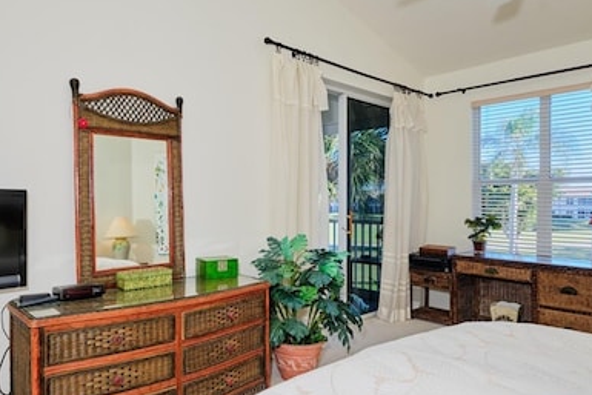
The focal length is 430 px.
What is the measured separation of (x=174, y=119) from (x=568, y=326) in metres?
3.41

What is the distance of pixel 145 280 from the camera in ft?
7.74

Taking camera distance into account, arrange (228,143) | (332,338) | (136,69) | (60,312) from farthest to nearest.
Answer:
(332,338) > (228,143) > (136,69) > (60,312)

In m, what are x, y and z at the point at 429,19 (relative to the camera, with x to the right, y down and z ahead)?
(1.16, -1.58, 3.99)

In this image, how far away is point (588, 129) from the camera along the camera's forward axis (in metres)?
4.10

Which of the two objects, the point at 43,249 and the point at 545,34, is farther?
the point at 545,34

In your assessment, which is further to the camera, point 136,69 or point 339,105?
point 339,105

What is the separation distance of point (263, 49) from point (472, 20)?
6.24 ft

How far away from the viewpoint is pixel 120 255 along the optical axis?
243 cm

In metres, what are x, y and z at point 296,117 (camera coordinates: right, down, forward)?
(-0.02, -0.64, 3.47)

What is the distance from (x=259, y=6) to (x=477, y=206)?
9.95 ft

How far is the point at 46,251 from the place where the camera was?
2193 mm

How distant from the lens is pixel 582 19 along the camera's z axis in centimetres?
376

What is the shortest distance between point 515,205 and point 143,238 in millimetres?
3639

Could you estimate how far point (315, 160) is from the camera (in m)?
3.65

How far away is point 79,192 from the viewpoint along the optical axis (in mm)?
2246

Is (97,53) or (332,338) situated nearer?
(97,53)

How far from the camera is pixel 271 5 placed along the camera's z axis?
11.1ft

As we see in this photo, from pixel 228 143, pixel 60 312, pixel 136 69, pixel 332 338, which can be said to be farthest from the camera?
pixel 332 338

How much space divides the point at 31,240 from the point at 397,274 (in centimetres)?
333

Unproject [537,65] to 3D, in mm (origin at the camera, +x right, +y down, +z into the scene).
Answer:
(2245, -1243, 4321)

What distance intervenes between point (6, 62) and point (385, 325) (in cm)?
375

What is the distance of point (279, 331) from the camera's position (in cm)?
287
